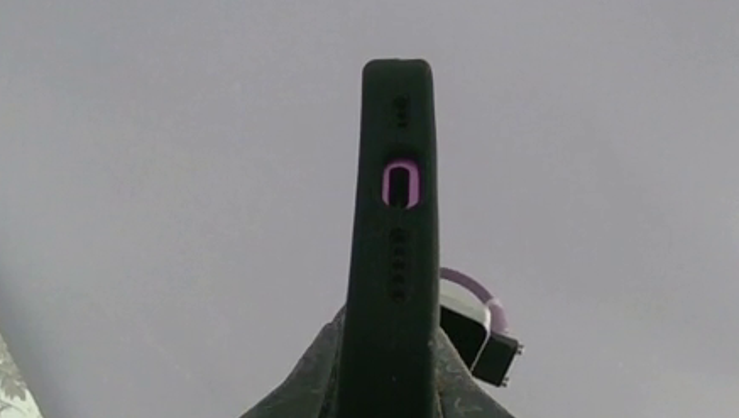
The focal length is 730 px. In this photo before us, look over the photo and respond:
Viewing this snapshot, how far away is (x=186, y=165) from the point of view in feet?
2.575

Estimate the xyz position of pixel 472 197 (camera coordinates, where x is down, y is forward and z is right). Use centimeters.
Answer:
(-1.2, 77.6, 11.0)

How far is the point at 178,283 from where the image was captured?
2.577 feet

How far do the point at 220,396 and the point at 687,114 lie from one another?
1.925 feet

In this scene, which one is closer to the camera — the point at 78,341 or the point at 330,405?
the point at 330,405

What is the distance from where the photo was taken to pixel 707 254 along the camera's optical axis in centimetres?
76.9

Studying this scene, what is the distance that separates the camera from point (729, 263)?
769mm

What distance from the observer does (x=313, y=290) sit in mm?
784

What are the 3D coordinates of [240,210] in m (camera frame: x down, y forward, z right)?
(0.003, 0.785, -0.137)

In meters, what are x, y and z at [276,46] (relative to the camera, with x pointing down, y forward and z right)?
(-0.170, 0.782, -0.098)

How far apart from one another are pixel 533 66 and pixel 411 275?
71.5cm

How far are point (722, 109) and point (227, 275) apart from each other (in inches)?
22.02

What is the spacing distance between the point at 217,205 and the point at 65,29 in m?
0.243

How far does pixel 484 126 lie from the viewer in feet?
2.543

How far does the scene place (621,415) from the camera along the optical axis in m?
0.774

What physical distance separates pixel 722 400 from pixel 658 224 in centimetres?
20.8

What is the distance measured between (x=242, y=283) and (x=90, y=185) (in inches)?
7.55

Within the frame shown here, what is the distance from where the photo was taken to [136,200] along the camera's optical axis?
0.785m

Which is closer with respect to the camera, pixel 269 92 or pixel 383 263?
pixel 383 263

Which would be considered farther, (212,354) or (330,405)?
(212,354)

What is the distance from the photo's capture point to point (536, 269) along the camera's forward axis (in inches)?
30.50
